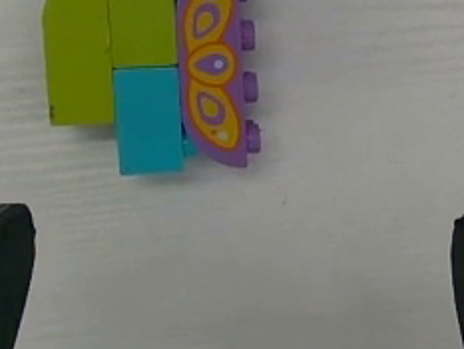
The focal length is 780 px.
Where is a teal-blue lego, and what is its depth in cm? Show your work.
Pixel: (146, 92)
Endpoints: (147, 69), (151, 173)
Size in pixels = sqrt((151 - 147)^2 + (173 - 69)^2) = 104 px
Physical size ≈ 3.0 cm
Distance = focal length * physical size / size in pixels = 780 * 3.0 / 104 = 22.5 cm
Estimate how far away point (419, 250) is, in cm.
27.4
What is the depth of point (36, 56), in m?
0.253
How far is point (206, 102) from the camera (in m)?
0.230
